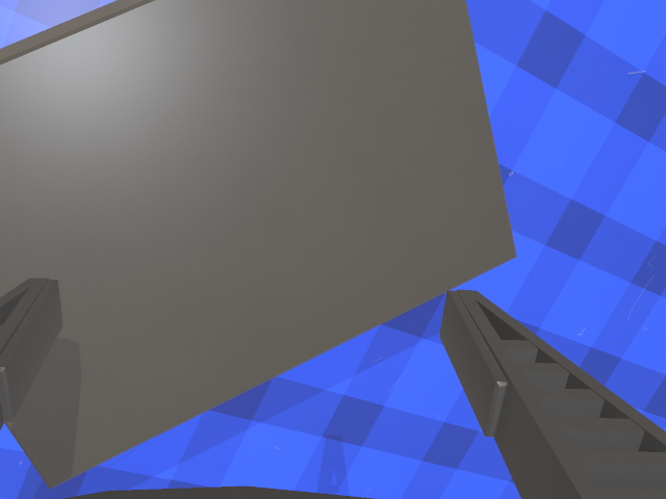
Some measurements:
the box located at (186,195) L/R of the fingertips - Left.
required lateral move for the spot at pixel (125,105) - Left.
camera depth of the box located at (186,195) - 155 mm.
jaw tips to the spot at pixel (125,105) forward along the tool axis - 31 mm.
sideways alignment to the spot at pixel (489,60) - 74 mm right.
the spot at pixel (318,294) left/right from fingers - 17 mm right.
